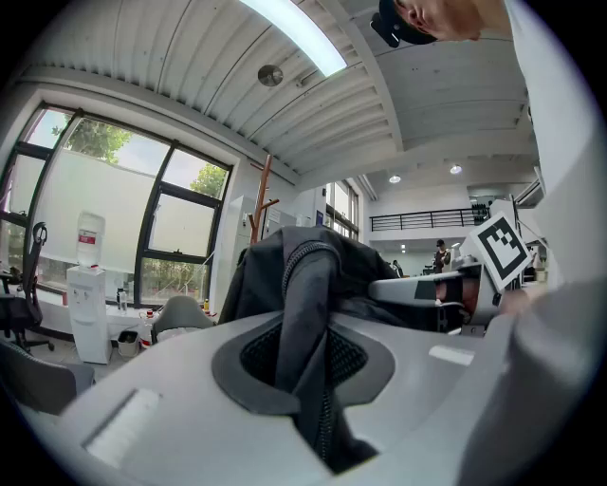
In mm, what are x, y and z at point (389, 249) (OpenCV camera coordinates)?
(5093, 521, 7385)

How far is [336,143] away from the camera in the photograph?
195.7cm

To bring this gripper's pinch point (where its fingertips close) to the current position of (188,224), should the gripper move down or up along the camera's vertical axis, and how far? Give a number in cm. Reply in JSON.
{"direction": "up", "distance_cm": 26.2}

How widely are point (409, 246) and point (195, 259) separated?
29.065 feet

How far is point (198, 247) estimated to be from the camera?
5.721ft

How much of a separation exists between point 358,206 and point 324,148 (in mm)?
5836

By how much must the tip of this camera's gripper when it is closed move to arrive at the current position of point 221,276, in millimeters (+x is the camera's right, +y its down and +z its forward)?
(-917, 371, 1396)

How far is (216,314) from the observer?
1.399 meters

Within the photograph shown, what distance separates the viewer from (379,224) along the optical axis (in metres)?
7.388

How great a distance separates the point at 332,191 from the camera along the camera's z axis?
192.33 inches

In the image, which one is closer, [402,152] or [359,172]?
[402,152]

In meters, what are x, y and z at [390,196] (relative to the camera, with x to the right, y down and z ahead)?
(4.941, -2.420, 6.904)

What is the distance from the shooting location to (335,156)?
2225mm

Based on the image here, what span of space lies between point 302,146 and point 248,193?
45.30 inches

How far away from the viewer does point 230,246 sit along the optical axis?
4.811ft

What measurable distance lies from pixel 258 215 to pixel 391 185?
867.1 cm

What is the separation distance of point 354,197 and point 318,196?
4321mm

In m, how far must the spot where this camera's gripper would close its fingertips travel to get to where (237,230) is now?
1.513

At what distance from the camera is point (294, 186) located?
2.888m

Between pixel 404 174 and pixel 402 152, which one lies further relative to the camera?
pixel 404 174

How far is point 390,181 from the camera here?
21.956ft

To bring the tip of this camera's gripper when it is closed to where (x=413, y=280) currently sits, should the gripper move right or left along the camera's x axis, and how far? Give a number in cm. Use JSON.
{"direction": "right", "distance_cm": 10.9}

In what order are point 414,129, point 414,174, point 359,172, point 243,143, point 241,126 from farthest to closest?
point 414,174, point 359,172, point 243,143, point 241,126, point 414,129

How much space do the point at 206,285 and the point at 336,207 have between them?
15.366 ft

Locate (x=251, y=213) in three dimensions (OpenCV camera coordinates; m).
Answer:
(-0.560, -0.313, 1.594)

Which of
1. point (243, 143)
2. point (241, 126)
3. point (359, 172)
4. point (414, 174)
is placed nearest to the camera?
point (241, 126)

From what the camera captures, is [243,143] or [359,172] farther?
[359,172]
